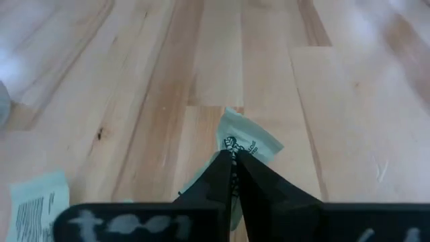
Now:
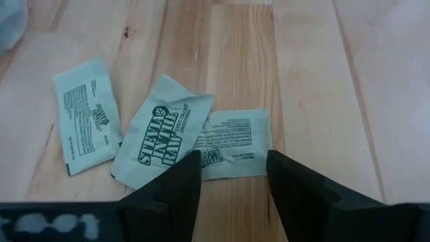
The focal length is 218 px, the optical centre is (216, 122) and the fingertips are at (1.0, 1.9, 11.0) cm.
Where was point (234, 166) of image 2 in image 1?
out of view
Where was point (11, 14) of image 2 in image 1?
out of view
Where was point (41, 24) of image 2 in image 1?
[19, 122]
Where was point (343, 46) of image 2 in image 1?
[312, 154]
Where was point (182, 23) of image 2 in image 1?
[155, 124]
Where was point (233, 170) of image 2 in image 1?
out of view
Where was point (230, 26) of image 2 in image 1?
[201, 129]
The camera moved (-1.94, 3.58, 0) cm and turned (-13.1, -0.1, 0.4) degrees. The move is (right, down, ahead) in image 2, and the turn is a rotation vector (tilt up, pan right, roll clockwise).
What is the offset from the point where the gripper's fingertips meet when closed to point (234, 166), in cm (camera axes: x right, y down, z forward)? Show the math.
Match in image 1: out of view, so can't triangulate
Estimated depth ~ 11.1 cm
Right of the camera = (x - centre x) * depth / focal length = (234 - 216) * 11.1 / 218 = 0.9 cm
Down from the camera = (y - centre y) * depth / focal length = (166 - 122) * 11.1 / 218 = 2.2 cm
Offset = (right, down, depth) - fingertips = (0.9, 2.2, 11.1) - (1.0, 1.9, 11.0) = (-0.1, 0.3, 0.1) cm
Between the fingers? yes
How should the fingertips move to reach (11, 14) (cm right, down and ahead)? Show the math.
Match in image 1: out of view, so can't triangulate
Estimated depth ~ 14.1 cm
Right of the camera ~ -13.4 cm
Down from the camera ~ -7.1 cm
Offset = (right, down, depth) - fingertips = (-13.4, -7.1, 14.1) - (1.0, 1.9, 11.0) = (-14.4, -9.0, 3.1) cm
Between the fingers? no
